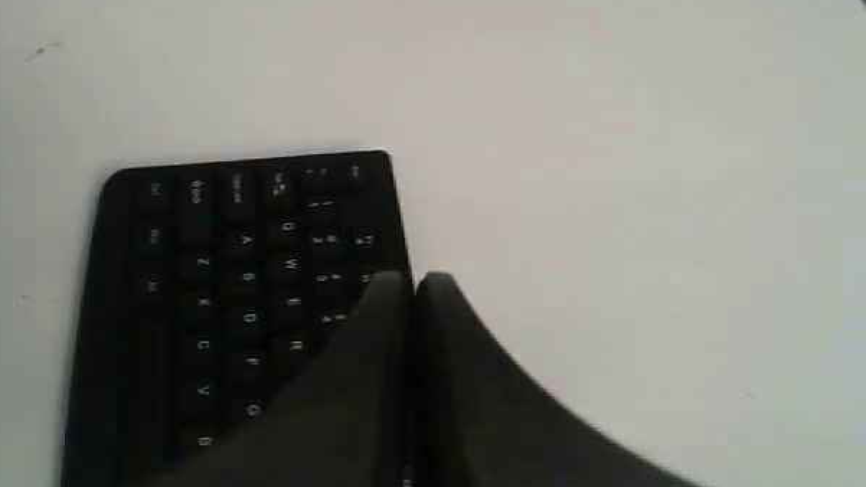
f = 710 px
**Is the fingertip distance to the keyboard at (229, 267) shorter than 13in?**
Yep

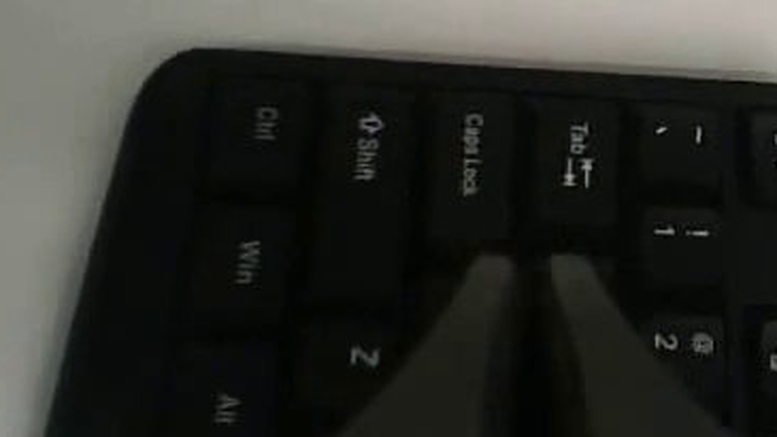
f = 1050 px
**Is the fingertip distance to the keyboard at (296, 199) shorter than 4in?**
Yep

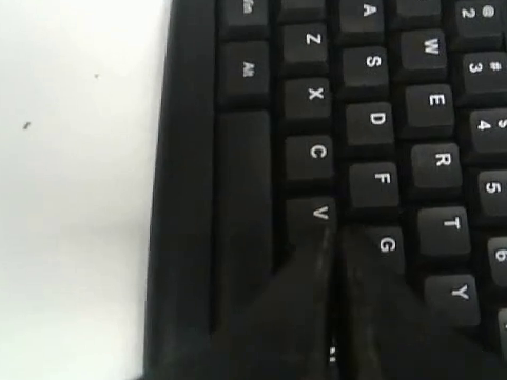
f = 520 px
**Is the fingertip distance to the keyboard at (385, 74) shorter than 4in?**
Yep

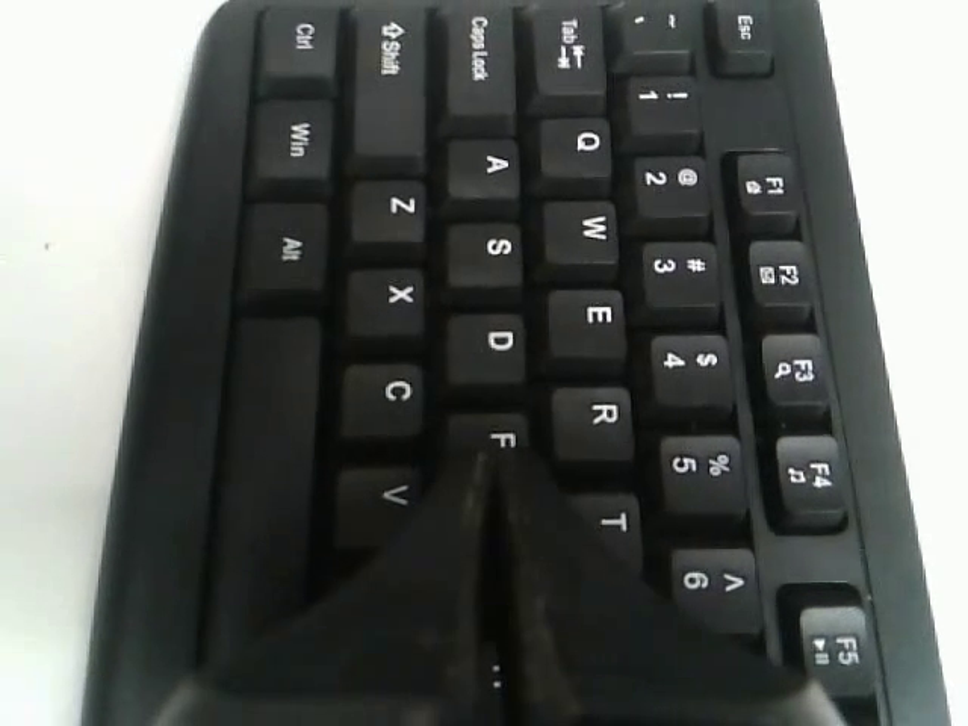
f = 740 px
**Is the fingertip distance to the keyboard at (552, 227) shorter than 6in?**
Yep

